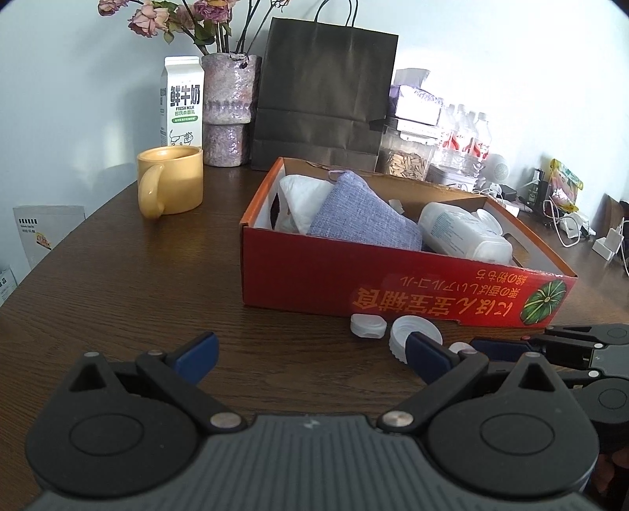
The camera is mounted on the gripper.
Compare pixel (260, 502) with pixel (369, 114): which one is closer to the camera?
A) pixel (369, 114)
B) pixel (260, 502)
B
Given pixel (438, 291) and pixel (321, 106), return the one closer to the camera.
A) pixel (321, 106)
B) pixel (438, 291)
B
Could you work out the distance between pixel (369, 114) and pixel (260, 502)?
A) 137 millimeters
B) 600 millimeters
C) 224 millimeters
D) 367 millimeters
B
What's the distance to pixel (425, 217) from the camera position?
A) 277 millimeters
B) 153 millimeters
A
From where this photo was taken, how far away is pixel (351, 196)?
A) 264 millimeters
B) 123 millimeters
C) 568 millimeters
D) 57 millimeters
A
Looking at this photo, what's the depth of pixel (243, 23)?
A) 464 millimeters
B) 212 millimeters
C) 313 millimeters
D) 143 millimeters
A
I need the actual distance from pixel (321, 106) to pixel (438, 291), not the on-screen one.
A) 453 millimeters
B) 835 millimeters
A
